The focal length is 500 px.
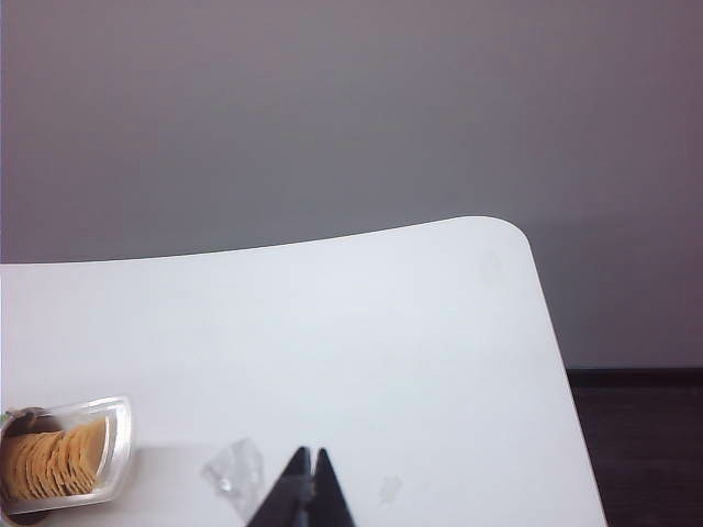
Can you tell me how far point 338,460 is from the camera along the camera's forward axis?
0.32m

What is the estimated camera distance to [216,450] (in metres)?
0.33

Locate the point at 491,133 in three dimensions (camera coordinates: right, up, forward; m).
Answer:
(0.196, 0.188, 0.733)

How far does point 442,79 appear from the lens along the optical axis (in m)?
0.68

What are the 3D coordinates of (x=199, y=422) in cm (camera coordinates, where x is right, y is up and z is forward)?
(-11.2, -11.3, 35.4)

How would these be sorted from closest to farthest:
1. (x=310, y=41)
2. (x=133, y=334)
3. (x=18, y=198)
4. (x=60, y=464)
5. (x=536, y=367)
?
(x=60, y=464), (x=536, y=367), (x=133, y=334), (x=310, y=41), (x=18, y=198)

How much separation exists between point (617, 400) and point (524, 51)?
0.86 metres

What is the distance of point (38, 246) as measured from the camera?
1.01 m

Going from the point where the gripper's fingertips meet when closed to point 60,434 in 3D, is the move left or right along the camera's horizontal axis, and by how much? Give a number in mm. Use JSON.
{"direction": "left", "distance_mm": 172}

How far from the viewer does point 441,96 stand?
2.295 feet

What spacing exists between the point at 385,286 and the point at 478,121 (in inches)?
15.34

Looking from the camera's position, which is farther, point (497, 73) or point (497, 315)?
point (497, 73)

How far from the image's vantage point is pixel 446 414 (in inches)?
13.06

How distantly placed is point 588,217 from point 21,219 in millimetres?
1030

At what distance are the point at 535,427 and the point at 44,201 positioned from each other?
0.94 metres

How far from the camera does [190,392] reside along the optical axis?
0.38 meters

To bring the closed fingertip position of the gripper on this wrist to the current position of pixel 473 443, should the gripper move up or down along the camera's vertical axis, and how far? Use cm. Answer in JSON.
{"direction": "down", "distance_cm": 7.6}

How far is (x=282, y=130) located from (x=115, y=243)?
1.490 feet

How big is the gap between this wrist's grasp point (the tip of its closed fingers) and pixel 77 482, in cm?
25.0

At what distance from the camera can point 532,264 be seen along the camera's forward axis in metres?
0.43

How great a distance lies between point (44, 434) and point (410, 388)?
0.23 meters

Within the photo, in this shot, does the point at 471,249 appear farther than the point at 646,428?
No

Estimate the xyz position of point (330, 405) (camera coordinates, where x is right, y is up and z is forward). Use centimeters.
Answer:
(-1.9, -10.1, 35.0)

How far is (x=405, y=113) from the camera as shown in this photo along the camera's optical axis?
2.375 ft

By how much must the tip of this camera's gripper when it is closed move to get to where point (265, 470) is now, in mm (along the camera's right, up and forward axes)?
(-49, -95, 221)

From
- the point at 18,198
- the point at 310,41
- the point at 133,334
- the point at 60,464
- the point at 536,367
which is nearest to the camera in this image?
the point at 60,464

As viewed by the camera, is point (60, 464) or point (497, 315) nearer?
point (60, 464)
